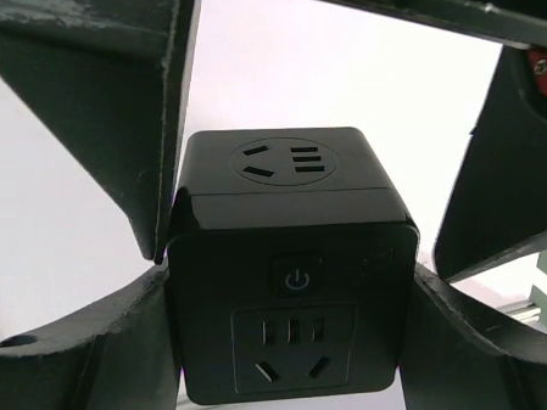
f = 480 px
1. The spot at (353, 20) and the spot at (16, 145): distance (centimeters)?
44.3 cm
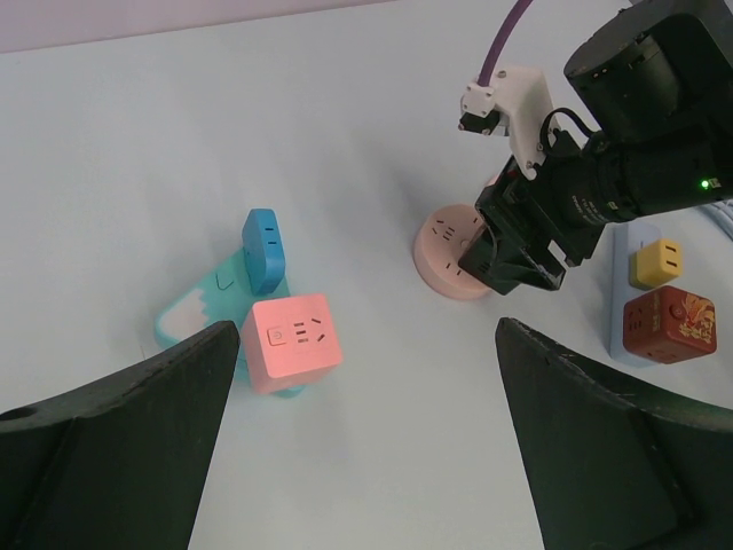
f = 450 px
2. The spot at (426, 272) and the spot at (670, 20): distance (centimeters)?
28.1 cm
